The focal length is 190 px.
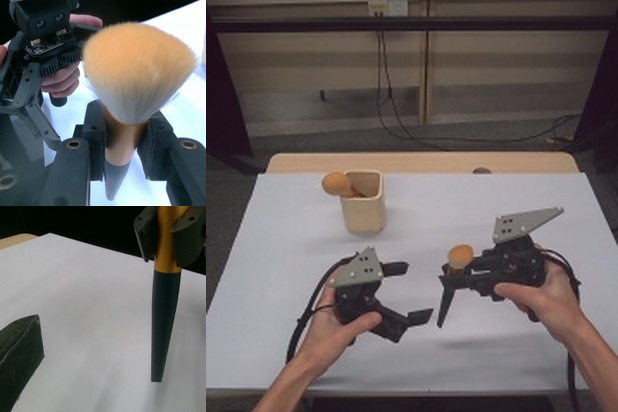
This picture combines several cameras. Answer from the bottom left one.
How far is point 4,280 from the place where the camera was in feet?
1.14

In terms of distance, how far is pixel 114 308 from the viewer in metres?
0.31

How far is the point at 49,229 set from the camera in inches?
49.99

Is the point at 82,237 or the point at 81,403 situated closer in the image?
the point at 81,403

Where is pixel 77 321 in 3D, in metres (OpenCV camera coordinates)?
(-0.037, 0.019, 0.280)

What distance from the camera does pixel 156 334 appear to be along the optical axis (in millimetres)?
130

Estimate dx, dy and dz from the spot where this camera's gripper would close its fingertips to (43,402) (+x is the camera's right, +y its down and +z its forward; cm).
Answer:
(-7.3, 8.3, 7.0)

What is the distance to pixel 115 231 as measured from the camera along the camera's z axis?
104.4cm

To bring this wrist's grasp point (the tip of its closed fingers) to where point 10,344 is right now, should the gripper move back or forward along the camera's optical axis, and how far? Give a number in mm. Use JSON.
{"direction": "back", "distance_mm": 46}

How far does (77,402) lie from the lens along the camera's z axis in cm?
18.6

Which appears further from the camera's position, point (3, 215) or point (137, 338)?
point (3, 215)

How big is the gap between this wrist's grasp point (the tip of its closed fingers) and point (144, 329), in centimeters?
17.5

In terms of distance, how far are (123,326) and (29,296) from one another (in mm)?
164

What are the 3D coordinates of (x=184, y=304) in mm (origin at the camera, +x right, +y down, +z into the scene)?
(157, -9, 349)

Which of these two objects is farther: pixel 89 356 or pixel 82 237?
pixel 82 237

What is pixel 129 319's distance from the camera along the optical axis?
0.29 metres

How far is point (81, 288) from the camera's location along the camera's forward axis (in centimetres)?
35.5

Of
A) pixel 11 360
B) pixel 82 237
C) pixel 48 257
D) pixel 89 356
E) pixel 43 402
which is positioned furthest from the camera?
pixel 82 237

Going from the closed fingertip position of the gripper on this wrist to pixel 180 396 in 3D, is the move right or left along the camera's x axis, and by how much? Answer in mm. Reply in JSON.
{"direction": "right", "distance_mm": 71}

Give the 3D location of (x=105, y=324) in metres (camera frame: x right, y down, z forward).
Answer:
(0.005, 0.024, 0.280)

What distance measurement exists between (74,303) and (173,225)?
9.22 inches

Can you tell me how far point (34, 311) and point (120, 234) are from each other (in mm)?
888

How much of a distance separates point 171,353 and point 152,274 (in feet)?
0.78

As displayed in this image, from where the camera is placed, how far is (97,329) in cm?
27.1

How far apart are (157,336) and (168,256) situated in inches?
2.25

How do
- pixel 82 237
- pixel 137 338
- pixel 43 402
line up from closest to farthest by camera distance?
pixel 43 402 → pixel 137 338 → pixel 82 237

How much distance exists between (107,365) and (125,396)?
0.04m
